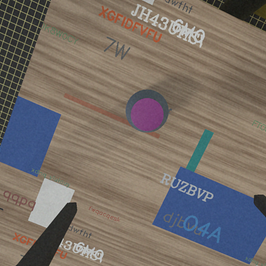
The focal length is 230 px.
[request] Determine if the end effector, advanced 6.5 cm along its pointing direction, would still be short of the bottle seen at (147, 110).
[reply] yes
